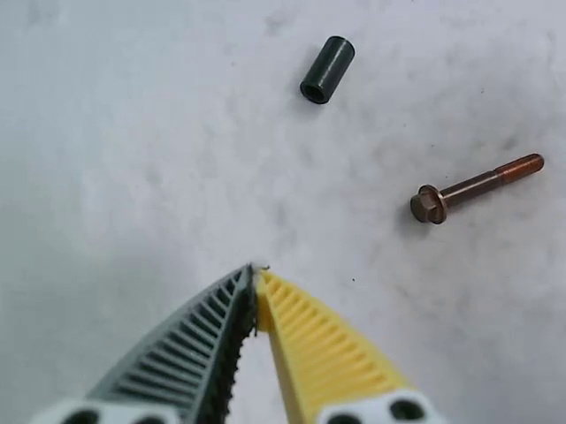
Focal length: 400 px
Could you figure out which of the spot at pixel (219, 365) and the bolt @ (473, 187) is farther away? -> bolt @ (473, 187)
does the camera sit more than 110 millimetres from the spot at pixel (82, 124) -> yes
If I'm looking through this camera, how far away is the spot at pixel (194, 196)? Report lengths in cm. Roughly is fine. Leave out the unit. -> 20
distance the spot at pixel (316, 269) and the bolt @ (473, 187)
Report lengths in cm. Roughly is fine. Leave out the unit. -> 8
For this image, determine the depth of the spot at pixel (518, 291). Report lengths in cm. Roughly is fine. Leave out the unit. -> 19
